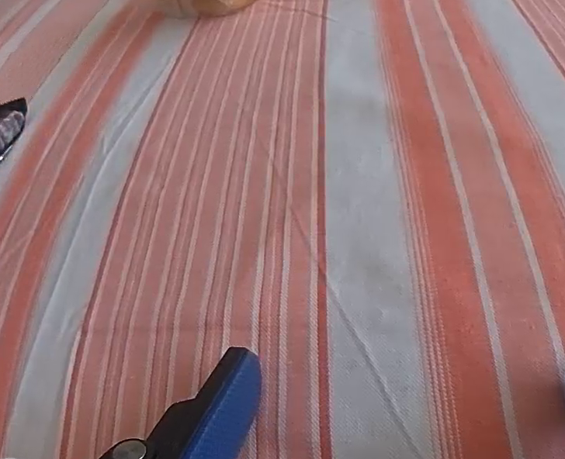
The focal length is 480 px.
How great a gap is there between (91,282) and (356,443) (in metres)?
0.11

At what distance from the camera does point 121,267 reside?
0.17 m

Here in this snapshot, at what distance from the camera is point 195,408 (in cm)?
9.2

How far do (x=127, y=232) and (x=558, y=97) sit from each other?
183 mm

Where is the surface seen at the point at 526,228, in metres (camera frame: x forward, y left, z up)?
(0.136, -0.076, 0.000)

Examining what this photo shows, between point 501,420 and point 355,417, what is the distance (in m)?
0.04

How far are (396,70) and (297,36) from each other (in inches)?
2.62

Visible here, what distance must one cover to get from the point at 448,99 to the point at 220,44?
0.14 meters

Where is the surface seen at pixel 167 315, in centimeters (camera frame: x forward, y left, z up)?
(14.8, 3.8, -2.7)

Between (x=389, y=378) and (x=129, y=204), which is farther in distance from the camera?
(x=129, y=204)

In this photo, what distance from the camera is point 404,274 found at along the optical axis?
0.14m

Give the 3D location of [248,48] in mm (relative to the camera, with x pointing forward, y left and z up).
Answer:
(242, 21, 95)

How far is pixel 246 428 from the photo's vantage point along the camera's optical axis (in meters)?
0.11

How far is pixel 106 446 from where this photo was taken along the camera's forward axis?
125mm

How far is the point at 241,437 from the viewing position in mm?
104

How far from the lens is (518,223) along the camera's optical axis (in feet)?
0.45

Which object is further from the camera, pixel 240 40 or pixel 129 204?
pixel 240 40

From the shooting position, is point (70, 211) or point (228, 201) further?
point (70, 211)

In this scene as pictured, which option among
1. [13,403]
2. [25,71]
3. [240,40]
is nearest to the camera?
[13,403]

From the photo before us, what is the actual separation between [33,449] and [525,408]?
0.15 metres

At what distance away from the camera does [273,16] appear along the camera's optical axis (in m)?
0.26

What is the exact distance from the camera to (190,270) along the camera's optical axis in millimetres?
157

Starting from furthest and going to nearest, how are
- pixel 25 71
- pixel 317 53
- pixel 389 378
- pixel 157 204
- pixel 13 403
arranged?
pixel 25 71
pixel 317 53
pixel 157 204
pixel 13 403
pixel 389 378
